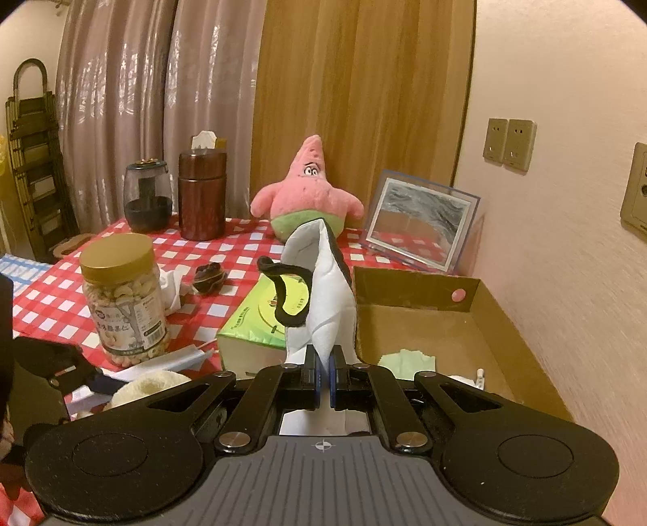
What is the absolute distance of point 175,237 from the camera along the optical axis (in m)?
0.637

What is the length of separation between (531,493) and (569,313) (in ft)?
1.160

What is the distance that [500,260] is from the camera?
1.534ft

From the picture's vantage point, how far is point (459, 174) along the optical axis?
2.172 ft

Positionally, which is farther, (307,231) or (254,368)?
(254,368)

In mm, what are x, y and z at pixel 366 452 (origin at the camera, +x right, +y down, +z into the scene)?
(9, 37, 58)

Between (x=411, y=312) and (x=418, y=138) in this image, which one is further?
(x=418, y=138)

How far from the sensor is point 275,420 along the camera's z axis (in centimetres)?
8.0

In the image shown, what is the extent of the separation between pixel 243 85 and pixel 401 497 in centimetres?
172.9

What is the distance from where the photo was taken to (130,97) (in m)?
1.296

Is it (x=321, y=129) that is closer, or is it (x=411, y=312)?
(x=411, y=312)

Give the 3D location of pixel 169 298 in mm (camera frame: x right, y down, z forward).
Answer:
(-215, 26, 382)

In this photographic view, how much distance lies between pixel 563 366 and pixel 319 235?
33.2cm

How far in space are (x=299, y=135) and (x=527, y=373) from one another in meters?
0.663

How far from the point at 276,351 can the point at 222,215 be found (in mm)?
484

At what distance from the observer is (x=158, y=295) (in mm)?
319

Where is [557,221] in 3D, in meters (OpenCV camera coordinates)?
(0.314, -0.077, 0.312)

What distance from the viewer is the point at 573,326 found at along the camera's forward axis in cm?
26.6

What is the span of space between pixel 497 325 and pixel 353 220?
442 mm

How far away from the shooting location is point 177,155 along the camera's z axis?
1.496m

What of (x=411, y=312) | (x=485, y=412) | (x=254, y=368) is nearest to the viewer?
(x=485, y=412)

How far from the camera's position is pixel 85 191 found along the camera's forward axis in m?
1.603

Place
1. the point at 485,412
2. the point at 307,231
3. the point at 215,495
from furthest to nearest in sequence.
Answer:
the point at 307,231 → the point at 485,412 → the point at 215,495
